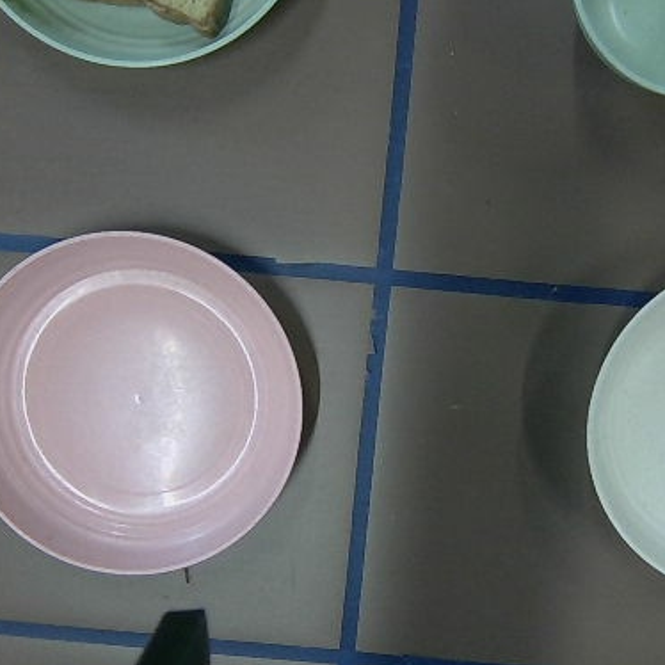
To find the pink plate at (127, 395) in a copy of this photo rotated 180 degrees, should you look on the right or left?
Right.

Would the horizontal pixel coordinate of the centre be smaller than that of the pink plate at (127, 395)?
No.

